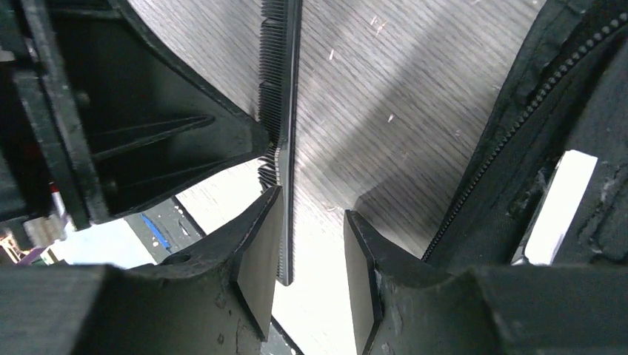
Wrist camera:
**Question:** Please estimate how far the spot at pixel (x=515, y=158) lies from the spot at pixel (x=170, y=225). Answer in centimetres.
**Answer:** 26.6 cm

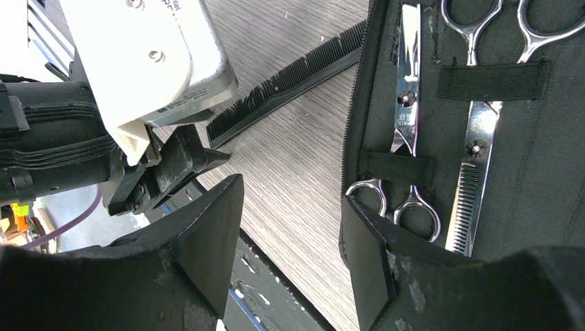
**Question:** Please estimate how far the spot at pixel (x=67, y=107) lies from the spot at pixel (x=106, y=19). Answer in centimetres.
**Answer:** 6.8 cm

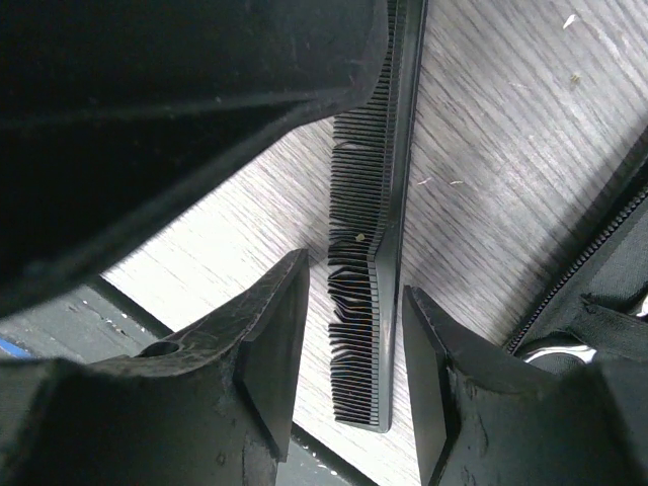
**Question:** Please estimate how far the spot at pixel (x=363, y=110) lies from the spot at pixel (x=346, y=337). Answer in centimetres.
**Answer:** 8.4 cm

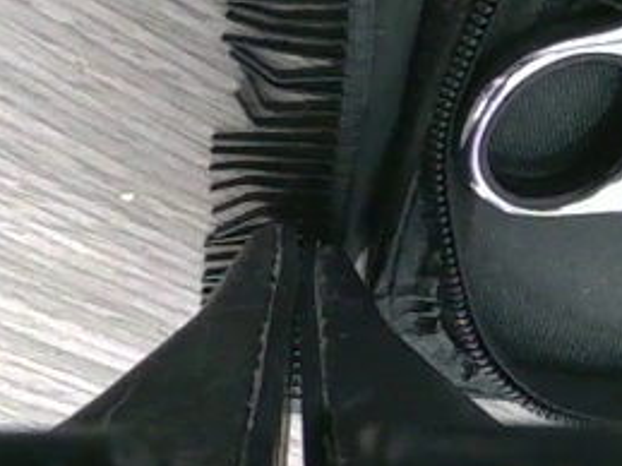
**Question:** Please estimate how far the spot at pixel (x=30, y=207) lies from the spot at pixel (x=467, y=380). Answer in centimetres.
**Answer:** 7.0 cm

